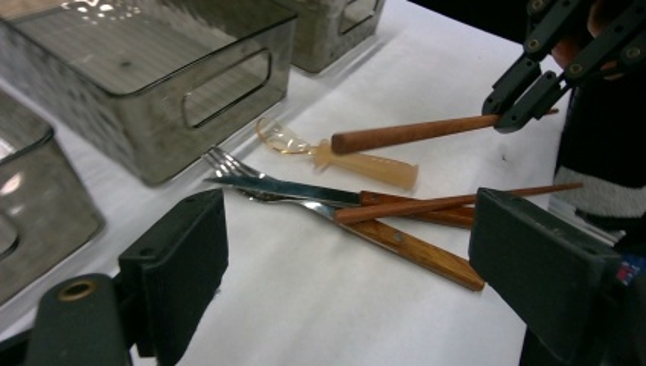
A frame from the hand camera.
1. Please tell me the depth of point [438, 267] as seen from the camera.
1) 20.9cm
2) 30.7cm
1)
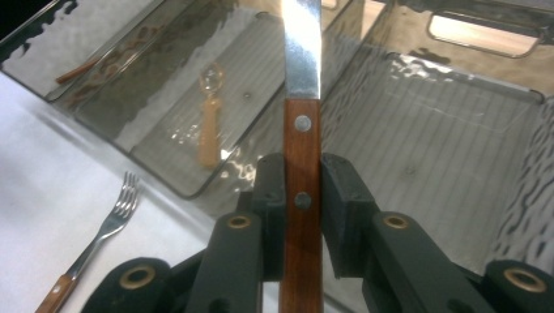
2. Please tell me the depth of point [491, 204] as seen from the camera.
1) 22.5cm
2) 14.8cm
1)
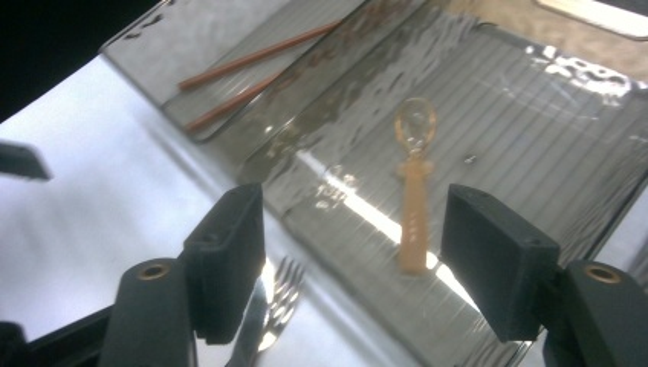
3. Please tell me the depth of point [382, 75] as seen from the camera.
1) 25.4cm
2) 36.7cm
1)
